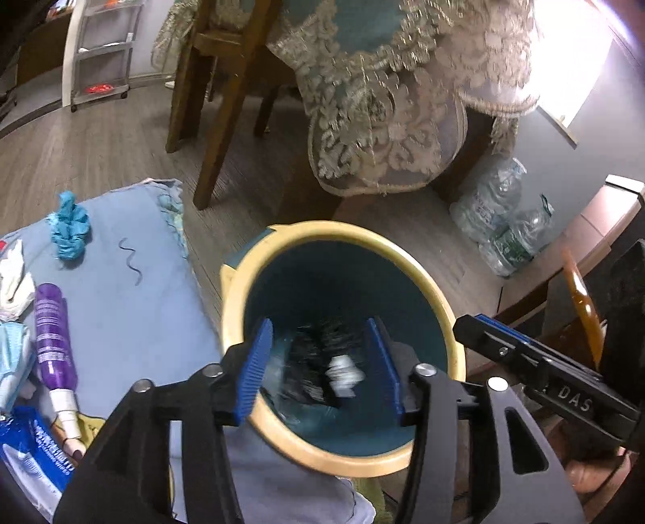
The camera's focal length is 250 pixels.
The spot at pixel (420, 165) and the spot at pixel (172, 254): which is further from the camera? Reply in plain English.

Out of the spot at pixel (420, 165) and the spot at pixel (172, 254), the one further from the camera is the spot at pixel (420, 165).

what depth is the white scrap seen at (343, 375) at
(in millimetres) Reply in plain English.

The estimated depth of the white scrap seen at (343, 375) from the camera is 292 millimeters.

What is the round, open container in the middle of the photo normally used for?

Holding rubbish

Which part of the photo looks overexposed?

The bright patch at the upper right is washed out.

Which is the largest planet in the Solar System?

Jupiter is the largest planet in the Solar System.

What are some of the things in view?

There is a bin with a pale yellow rim, a purple tube, clear plastic bottles, a lace-patterned tablecloth and a wooden chair.

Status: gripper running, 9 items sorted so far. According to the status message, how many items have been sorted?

9 items

depth of the blue cloth seen at (133, 323)
(in millimetres) Reply in plain English.

From the look of it, the blue cloth seen at (133, 323) is 157 millimeters from the camera.

